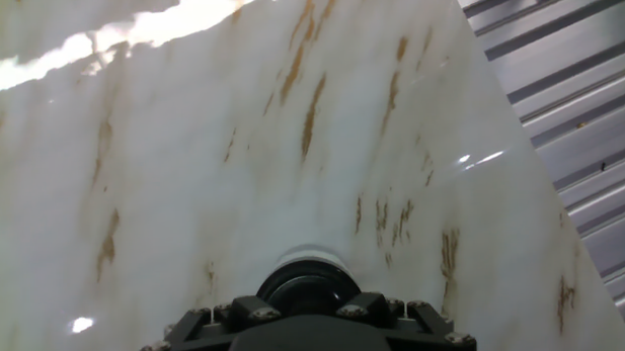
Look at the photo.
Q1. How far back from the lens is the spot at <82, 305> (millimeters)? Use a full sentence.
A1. From where the picture was taken, the spot at <82, 305> is about 355 millimeters away.

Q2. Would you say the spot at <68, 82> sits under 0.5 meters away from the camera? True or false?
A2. True.

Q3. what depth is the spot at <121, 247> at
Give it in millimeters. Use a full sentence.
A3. Looking through the camera, the spot at <121, 247> is about 358 millimeters away.

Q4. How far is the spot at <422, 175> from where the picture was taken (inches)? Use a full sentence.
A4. Looking through the camera, the spot at <422, 175> is about 14.3 inches away.

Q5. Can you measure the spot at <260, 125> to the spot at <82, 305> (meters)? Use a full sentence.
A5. The actual distance between the spot at <260, 125> and the spot at <82, 305> is close to 0.195 meters.

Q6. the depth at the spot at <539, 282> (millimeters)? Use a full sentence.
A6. The spot at <539, 282> is at a depth of 358 millimeters.

